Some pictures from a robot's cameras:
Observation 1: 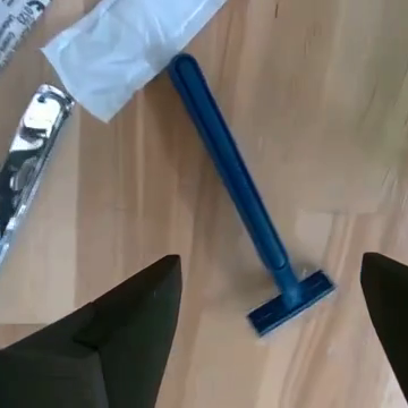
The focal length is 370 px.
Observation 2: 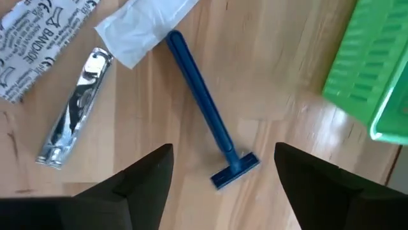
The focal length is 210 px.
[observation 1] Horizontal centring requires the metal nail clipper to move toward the right.
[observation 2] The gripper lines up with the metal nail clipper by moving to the left.
